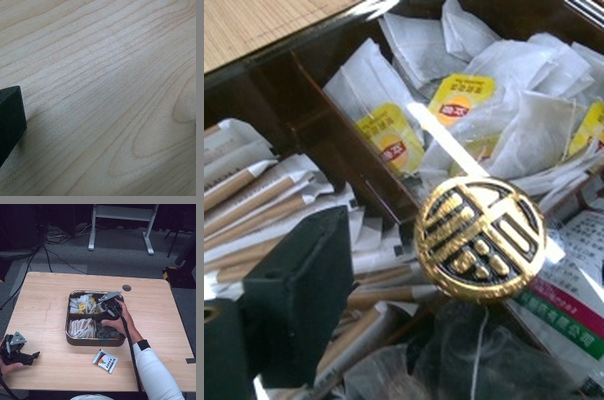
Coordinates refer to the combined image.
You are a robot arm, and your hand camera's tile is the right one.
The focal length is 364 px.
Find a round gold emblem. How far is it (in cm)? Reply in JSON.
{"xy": [478, 239], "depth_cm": 8.8}
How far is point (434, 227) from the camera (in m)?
0.090
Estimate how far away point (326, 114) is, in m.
0.186
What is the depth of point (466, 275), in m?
0.085
